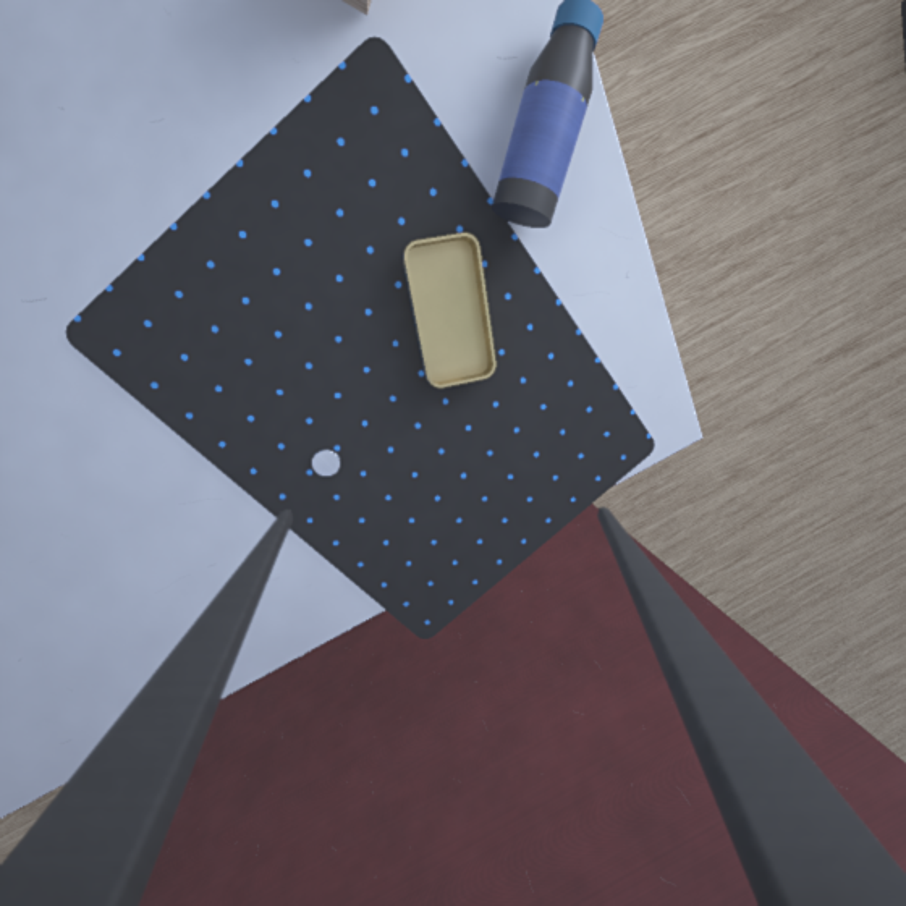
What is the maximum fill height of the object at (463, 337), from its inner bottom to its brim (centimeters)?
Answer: About 1.5 cm.
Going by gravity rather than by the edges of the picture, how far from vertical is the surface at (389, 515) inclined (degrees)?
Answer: About 90 deg.
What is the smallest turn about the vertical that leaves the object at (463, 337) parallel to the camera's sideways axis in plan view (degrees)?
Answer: About 80 deg.
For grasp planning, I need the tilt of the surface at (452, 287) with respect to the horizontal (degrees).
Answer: About 0 deg.
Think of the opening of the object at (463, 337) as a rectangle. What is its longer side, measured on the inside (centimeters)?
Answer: About 9.8 cm.
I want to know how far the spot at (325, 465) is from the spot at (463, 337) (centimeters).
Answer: About 14.7 cm.
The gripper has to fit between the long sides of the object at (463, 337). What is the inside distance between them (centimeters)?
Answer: About 5.0 cm.
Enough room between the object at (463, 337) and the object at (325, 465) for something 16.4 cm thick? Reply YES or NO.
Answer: NO.
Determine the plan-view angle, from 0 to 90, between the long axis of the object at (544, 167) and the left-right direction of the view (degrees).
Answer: About 74 deg.
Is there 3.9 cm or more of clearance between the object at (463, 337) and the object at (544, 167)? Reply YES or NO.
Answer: NO.
